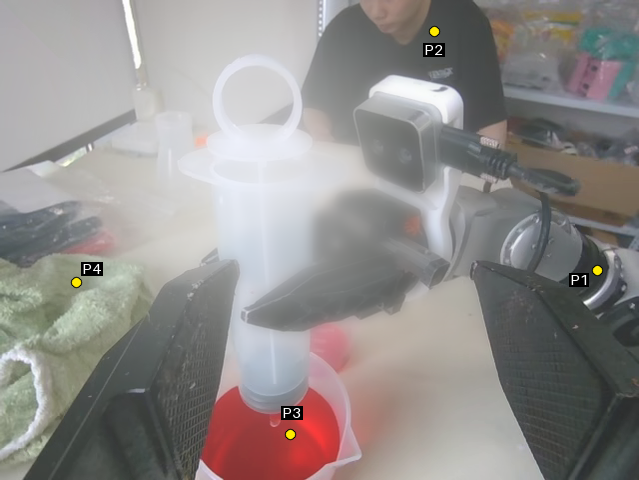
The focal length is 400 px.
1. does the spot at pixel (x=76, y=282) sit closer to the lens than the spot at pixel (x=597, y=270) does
no
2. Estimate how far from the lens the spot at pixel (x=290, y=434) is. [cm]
29 cm from the camera.
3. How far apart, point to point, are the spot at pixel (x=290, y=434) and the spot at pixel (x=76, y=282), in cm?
Estimated: 27 cm.
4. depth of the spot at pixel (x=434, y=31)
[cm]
It's roughly 95 cm from the lens.
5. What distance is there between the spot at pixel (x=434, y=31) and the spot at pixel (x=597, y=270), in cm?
approx 86 cm
